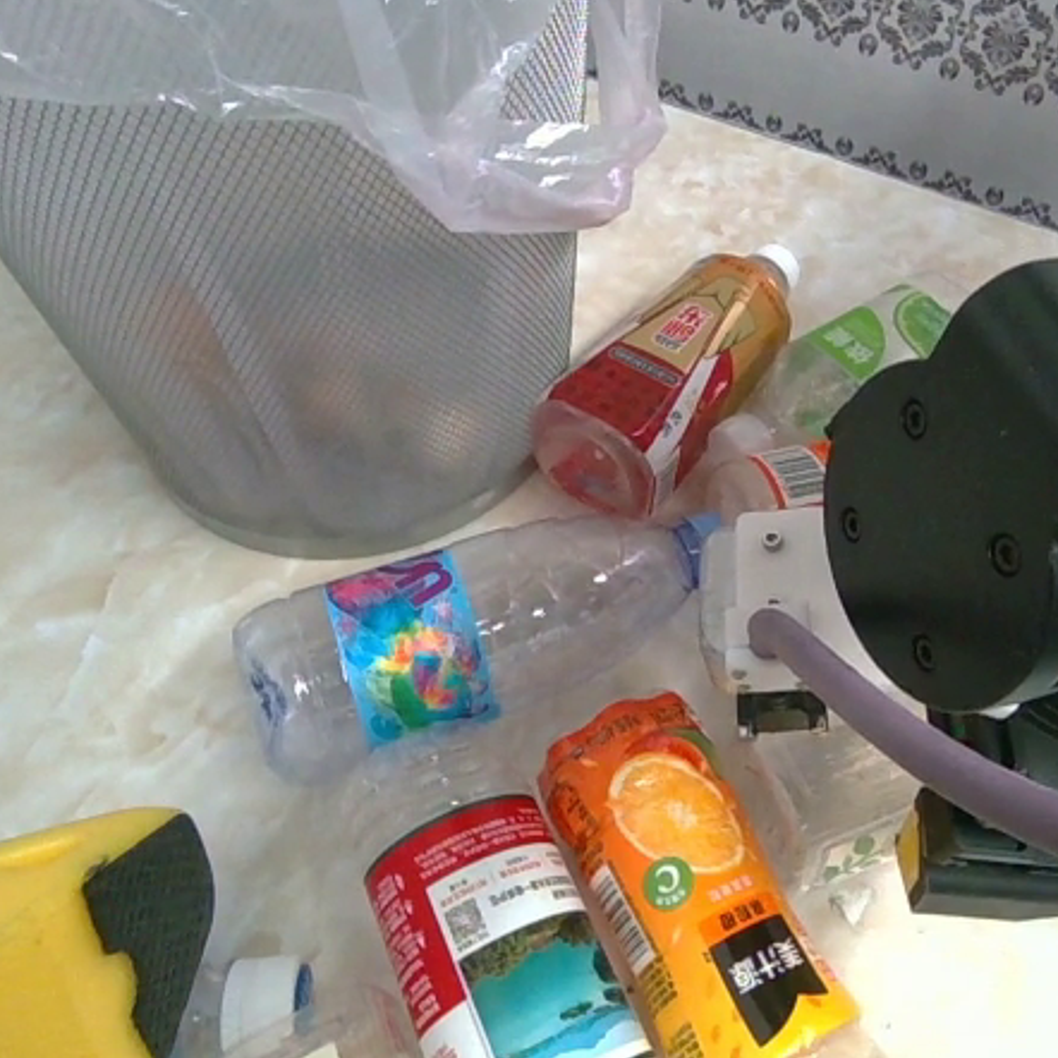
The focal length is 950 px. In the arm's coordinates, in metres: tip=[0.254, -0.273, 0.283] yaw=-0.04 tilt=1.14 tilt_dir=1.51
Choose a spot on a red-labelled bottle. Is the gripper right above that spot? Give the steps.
Red-labelled bottle: at (659, 381)
Where the gripper would land: below the picture
Error right in the picture: about 0.005 m
Error up in the picture: about 0.278 m
Picture right, in the arm's axes = (cos(yaw), sin(yaw)) = (cos(-0.04), sin(-0.04)) = (0.999, -0.040)
Picture up, in the arm's axes = (-sin(yaw), cos(yaw)) = (0.040, 0.999)
Move = error right * picture right + error up * picture up = 0.005 * (0.999, -0.040) + 0.278 * (0.040, 0.999) = (0.016, 0.278) m
Target = tip + move = (0.254, -0.273) + (0.016, 0.278) = (0.270, 0.005) m
Length of the move = sqrt(0.016^2 + 0.278^2) = 0.278 m
Lined up (within 0.02 m)? 0.278 >= 0.02, so no
